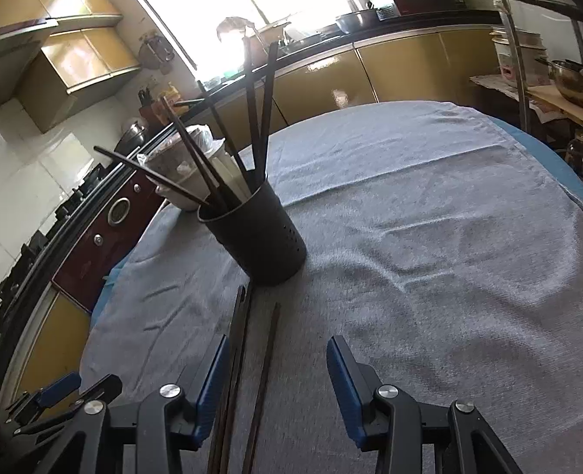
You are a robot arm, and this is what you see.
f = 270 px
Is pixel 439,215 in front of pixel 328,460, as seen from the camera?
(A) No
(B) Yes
(A)
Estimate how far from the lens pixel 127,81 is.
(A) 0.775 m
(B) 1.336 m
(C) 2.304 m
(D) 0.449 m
(B)
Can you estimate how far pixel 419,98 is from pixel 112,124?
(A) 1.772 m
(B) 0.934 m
(A)
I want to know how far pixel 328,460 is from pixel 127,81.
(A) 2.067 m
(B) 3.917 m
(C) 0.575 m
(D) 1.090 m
(A)
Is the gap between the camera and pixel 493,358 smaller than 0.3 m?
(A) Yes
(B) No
(A)
